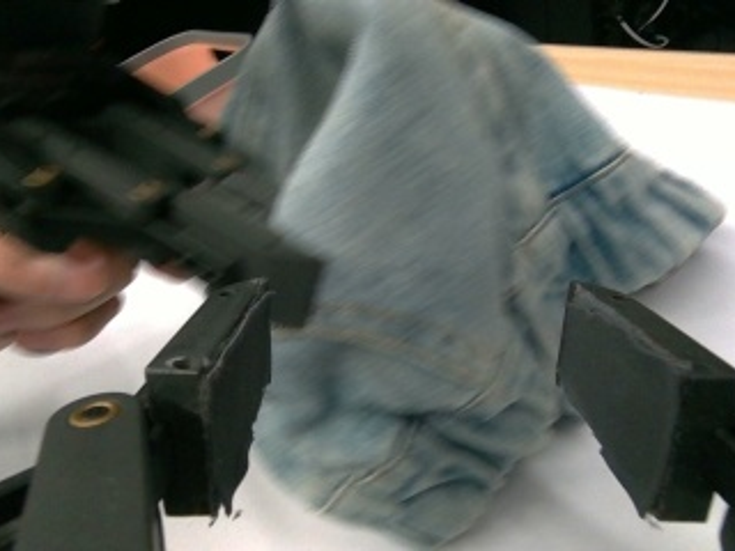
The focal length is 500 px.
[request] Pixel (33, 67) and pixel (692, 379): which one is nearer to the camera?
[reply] Pretty sure it's pixel (692, 379).
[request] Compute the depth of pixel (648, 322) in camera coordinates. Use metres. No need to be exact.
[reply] It's about 0.08 metres away.
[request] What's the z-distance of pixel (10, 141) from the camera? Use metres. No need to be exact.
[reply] The camera is 0.13 metres from pixel (10, 141).
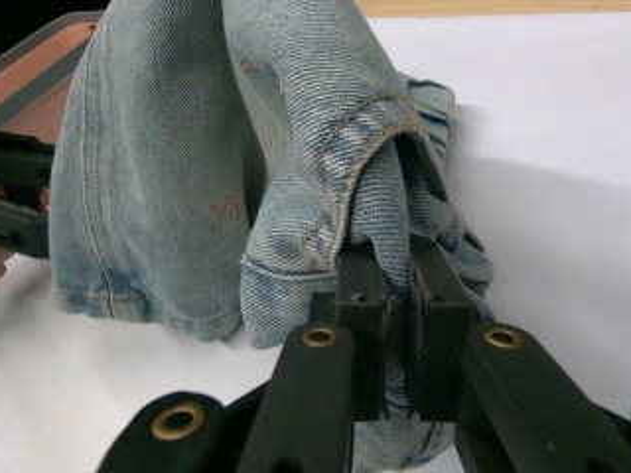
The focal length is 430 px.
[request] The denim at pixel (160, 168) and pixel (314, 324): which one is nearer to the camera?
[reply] Pretty sure it's pixel (314, 324).
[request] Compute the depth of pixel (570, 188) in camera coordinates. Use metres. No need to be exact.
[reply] It's about 0.20 metres away.
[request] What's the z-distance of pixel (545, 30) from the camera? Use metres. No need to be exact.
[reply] The camera is 0.28 metres from pixel (545, 30).
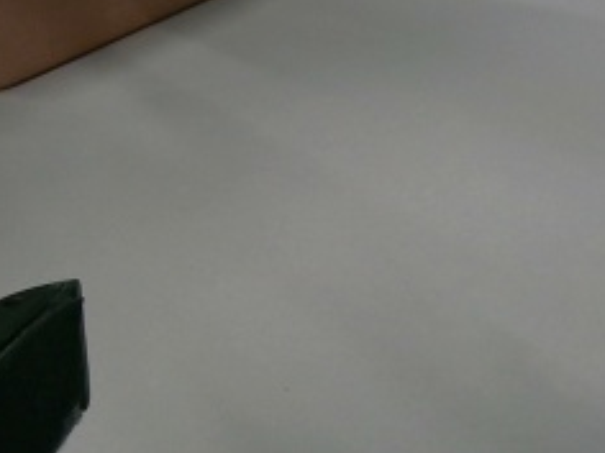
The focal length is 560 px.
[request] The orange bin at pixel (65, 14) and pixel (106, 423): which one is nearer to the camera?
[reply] Pretty sure it's pixel (106, 423).
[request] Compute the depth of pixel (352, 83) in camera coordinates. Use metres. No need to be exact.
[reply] It's about 0.34 metres away.
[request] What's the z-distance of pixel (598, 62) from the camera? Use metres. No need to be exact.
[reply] The camera is 0.31 metres from pixel (598, 62).
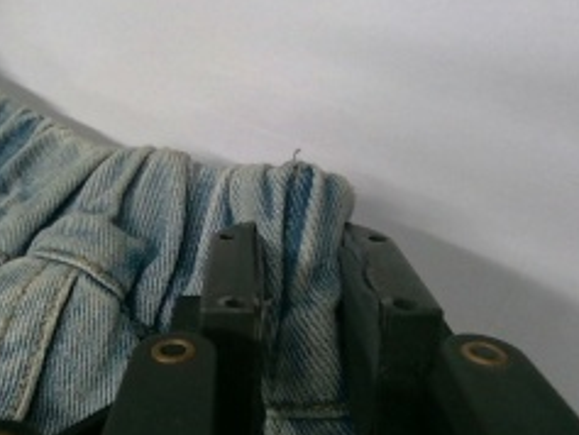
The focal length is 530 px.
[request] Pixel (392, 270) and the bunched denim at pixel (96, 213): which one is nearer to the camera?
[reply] Pretty sure it's pixel (392, 270).
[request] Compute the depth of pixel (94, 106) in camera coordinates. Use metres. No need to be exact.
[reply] It's about 0.18 metres away.
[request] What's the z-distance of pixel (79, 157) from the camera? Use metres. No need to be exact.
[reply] The camera is 0.16 metres from pixel (79, 157).
